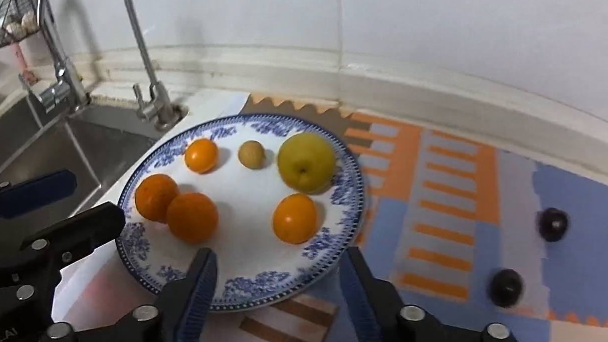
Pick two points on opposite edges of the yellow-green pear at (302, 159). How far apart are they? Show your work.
True span ~ 4.9 cm
Opposite edges: (279, 149), (334, 175)
Span in the image = sqrt((334 - 279)**2 + (175 - 149)**2) = 61 px
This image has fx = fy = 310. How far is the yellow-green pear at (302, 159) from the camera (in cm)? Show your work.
Depth = focal length * true span / span in the image = 310 * 4.9 / 61 = 24.9 cm
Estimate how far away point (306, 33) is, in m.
0.337
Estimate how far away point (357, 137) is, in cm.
31.0
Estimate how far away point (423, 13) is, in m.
0.259
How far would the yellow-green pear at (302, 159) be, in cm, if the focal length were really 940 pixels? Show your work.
Depth = focal length * true span / span in the image = 940 * 4.9 / 61 = 75.5 cm
